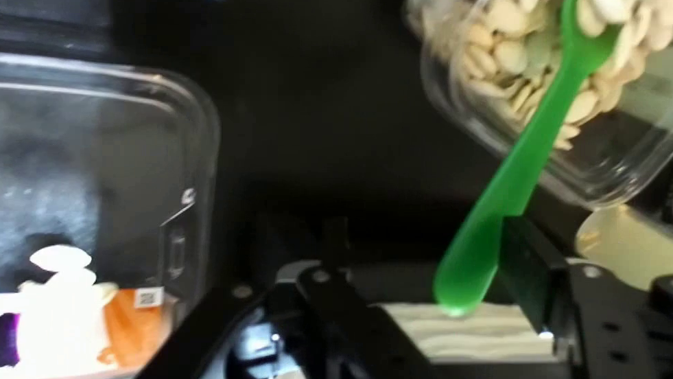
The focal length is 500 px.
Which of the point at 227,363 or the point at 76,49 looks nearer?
the point at 227,363

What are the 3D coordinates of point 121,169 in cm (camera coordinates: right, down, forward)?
(-8.8, -0.8, 20.5)

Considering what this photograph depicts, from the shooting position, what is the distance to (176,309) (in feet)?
0.83

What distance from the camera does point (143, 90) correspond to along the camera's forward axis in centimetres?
19.3

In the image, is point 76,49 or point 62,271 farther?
point 62,271

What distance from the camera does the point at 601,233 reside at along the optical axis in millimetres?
331

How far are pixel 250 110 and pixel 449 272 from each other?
108mm

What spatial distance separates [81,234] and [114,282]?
1.20 inches

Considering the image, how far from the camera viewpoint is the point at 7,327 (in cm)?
22.3

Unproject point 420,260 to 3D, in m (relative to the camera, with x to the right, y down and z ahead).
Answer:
(0.039, 0.033, 0.236)

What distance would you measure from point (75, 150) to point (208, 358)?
5.35 inches

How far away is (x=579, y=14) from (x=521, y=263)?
0.09 metres

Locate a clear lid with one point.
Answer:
(195, 108)

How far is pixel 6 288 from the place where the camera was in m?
0.21

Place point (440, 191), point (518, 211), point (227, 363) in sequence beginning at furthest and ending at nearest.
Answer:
1. point (440, 191)
2. point (518, 211)
3. point (227, 363)

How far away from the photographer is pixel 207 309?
10.9 centimetres

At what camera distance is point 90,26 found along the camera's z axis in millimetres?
177

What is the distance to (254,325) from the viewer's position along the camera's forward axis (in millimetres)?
107

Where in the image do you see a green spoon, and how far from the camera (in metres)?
[534, 135], 0.167 metres
